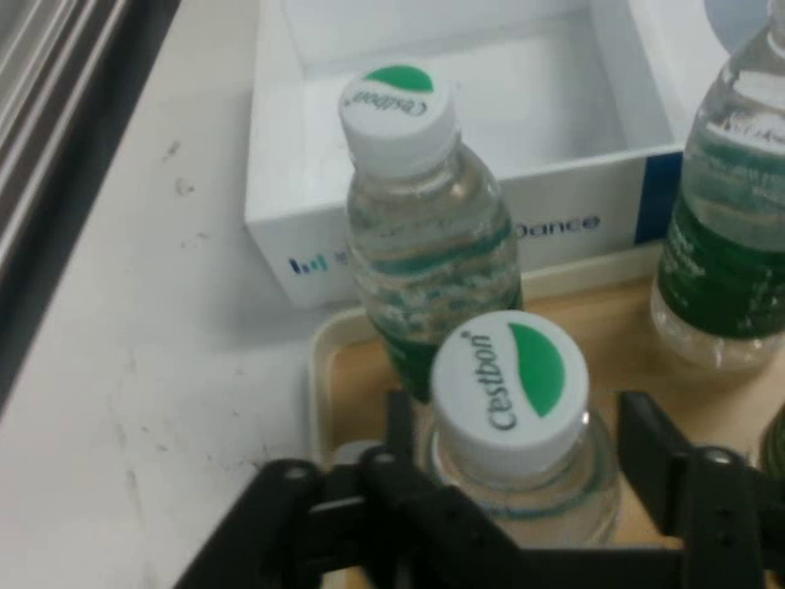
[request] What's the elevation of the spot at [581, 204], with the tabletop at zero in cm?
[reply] 5.0 centimetres
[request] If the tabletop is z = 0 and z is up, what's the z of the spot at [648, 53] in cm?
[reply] 7.6 centimetres
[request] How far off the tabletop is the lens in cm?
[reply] 32.2 centimetres
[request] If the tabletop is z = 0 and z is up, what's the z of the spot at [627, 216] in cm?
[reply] 3.6 centimetres
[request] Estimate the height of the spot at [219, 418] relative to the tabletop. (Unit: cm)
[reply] 0.0 centimetres
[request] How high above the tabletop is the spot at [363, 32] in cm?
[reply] 1.9 centimetres
